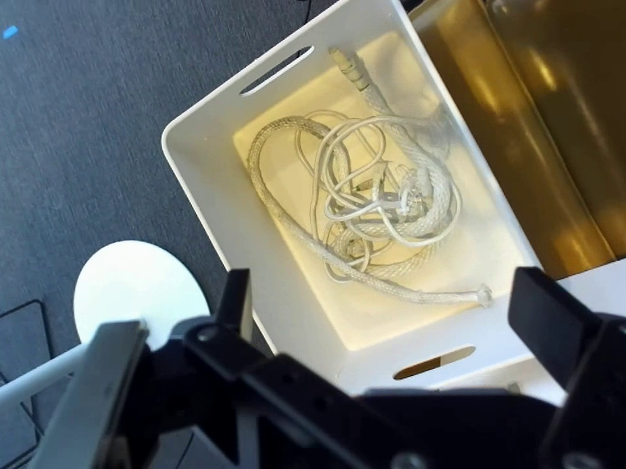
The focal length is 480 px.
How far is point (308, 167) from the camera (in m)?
0.648
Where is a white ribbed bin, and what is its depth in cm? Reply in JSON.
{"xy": [360, 334], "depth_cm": 67.1}
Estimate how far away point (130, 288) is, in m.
1.700
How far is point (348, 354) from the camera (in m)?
0.679
